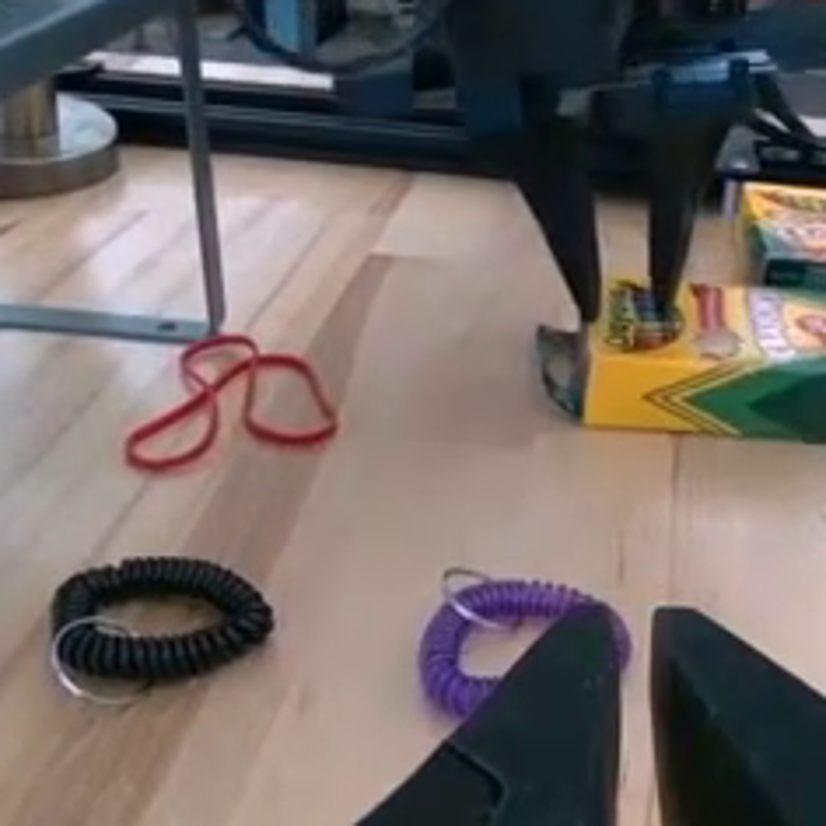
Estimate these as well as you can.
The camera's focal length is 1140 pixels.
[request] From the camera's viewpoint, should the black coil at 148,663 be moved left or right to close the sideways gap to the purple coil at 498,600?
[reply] right
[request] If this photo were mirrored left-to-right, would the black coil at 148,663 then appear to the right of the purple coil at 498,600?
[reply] yes
